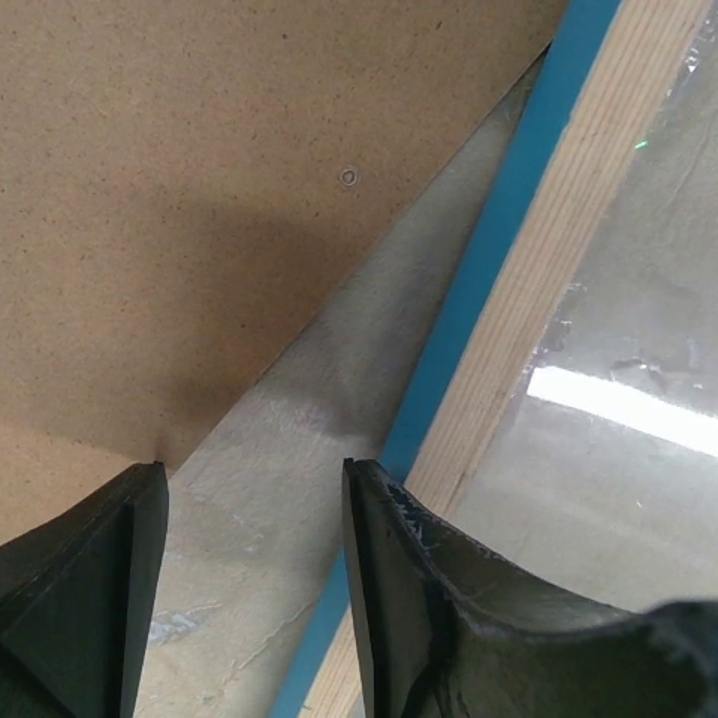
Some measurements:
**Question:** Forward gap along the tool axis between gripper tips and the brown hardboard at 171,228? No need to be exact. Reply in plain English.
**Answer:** That'd be 1 inch.

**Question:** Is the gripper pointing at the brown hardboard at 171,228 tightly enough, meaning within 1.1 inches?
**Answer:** no

